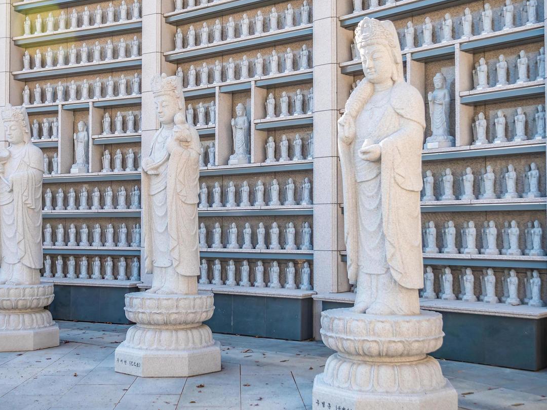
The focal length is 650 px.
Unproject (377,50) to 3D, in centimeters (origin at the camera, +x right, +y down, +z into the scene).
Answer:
(88, -132, 557)

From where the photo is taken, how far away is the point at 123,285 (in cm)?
1083

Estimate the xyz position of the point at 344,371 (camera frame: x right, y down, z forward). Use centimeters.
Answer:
(58, 136, 530)

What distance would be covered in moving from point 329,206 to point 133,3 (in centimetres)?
569

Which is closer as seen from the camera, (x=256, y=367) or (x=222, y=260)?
(x=256, y=367)

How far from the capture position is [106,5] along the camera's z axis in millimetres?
12430

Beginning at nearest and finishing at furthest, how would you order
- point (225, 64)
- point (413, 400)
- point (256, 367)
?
point (413, 400) < point (256, 367) < point (225, 64)

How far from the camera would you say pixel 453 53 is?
8.82m

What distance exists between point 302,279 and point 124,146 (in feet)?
14.6

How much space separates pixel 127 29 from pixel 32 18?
2.37 meters

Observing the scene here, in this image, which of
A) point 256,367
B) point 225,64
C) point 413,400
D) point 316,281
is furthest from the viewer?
point 225,64

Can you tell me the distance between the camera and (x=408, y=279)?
5.32 m

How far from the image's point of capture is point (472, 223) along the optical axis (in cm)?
845

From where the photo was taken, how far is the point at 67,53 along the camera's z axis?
12.4 m

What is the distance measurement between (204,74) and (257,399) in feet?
21.7

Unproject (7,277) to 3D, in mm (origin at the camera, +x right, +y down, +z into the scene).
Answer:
(-3636, 988, 8773)

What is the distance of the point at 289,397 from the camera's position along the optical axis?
6.06 meters

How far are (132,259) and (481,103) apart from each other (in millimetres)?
6526

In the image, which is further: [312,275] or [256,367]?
[312,275]

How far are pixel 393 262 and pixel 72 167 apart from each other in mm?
8140

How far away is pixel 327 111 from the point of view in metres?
9.52

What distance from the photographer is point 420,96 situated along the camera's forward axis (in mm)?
5612
